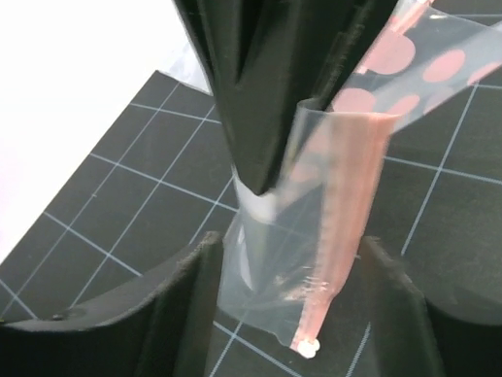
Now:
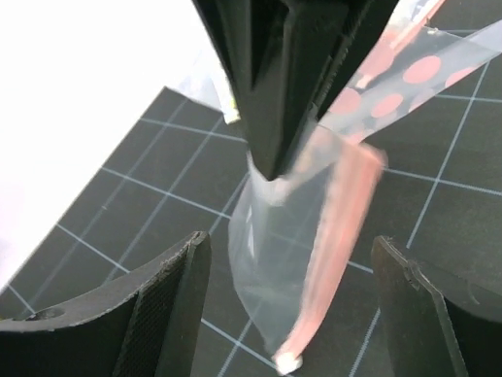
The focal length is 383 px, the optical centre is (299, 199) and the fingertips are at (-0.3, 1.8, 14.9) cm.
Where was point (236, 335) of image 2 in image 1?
[232, 328]
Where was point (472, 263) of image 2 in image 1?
[475, 255]
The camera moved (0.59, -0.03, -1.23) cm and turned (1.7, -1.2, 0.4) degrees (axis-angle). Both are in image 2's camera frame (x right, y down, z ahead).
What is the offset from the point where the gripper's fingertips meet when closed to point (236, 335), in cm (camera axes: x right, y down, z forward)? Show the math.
Match in image 1: (232, 328)
Lens distortion: small
Without the rotation = (232, 328) rotated by (-1.7, 1.2, -0.4) degrees = (241, 341)
Parallax in y = 341 − 335 = 6 px, too small to triangulate
Depth ≈ 35.3 cm
Right of the camera ≈ -5.9 cm
Down from the camera ≈ 12.7 cm
Offset = (right, down, depth) − fingertips = (-5.9, 12.7, 35.3) − (-0.3, 1.8, 14.9) = (-5.6, 10.9, 20.4) cm
Would the fingertips close on that exact spot? no
